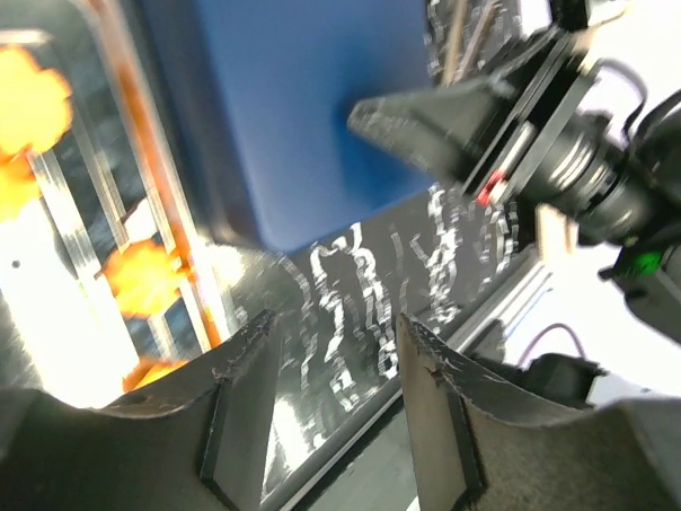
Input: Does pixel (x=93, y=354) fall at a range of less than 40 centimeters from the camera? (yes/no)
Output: yes
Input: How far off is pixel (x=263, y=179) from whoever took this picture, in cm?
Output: about 22.8 centimeters
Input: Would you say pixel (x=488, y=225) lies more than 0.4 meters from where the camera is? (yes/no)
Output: yes
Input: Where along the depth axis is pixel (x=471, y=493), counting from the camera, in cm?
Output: about 6.6 centimeters
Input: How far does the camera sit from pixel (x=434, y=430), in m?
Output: about 0.092 meters
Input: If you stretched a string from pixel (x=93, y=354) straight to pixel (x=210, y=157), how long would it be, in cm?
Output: about 12.3 centimeters
